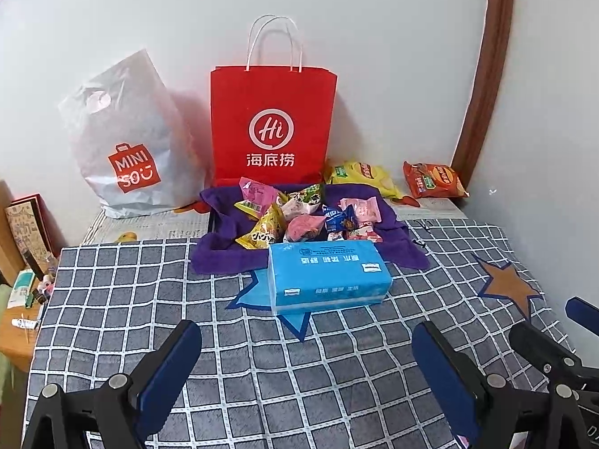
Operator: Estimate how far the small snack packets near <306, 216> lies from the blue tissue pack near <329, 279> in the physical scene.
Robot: approximately 0.141 meters
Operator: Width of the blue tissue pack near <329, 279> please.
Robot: approximately 0.092 meters
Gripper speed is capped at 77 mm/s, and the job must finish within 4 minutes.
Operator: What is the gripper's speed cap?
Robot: 77 mm/s
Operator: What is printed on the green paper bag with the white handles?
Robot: The bag is red; it has a white "Hi" logo and Chinese characters.
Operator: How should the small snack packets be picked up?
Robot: Pinch each one gently so the wrapper doesn't burst and the contents aren't crushed.
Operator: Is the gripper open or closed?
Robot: It is open.
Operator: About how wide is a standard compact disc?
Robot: A standard compact disc is 12 centimetres across.
